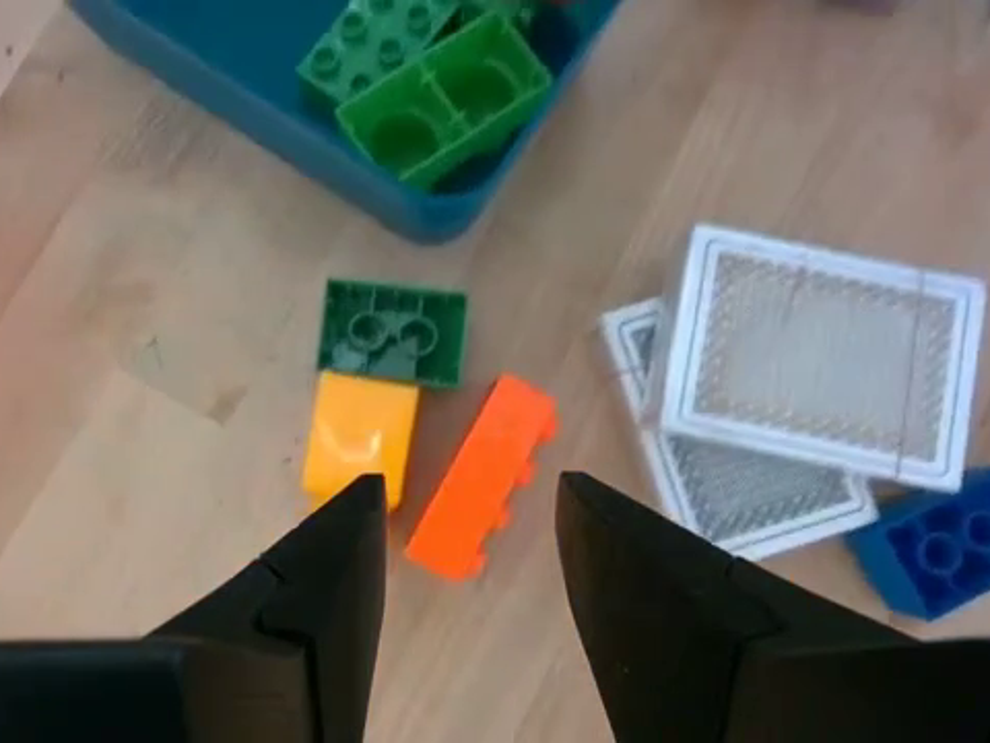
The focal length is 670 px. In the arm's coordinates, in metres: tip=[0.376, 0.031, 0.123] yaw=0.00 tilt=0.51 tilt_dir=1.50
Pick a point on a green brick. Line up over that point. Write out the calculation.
Green brick: pixel (394, 327)
Where the gripper would land: (421, 490)
Gap right in the picture ≈ -0.010 m
Gap up in the picture ≈ 0.053 m
Picture right, in the arm's axes = (cos(yaw), sin(yaw)) = (cos(0.00), sin(0.00)) = (1.000, 0.000)
Picture up, in the arm's axes = (-sin(yaw), cos(yaw)) = (0.000, 1.000)
Move = gap right × picture right + gap up × picture up = -0.010 × (1.000, 0.000) + 0.053 × (0.000, 1.000) = (-0.010, 0.053) m
Target = tip + move = (0.376, 0.031) + (-0.010, 0.053) = (0.366, 0.084) m
Distance to move = √((-0.010)² + 0.053²) = 0.054 m
Lined up before the move (within 0.02 m)? 0.054 ≥ 0.02, so no
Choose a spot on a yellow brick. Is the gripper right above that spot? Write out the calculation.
Yellow brick: pixel (364, 420)
Where the gripper would land: (421, 490)
Gap right in the picture ≈ -0.019 m
Gap up in the picture ≈ 0.022 m
Picture right, in the arm's axes = (cos(yaw), sin(yaw)) = (cos(0.00), sin(0.00)) = (1.000, 0.000)
Picture up, in the arm's axes = (-sin(yaw), cos(yaw)) = (0.000, 1.000)
Move = gap right × picture right + gap up × picture up = -0.019 × (1.000, 0.000) + 0.022 × (0.000, 1.000) = (-0.019, 0.022) m
Target = tip + move = (0.376, 0.031) + (-0.019, 0.022) = (0.357, 0.053) m
Distance to move = √((-0.019)² + 0.022²) = 0.029 m
Lined up (within 0.02 m)? 0.029 ≥ 0.02, so no
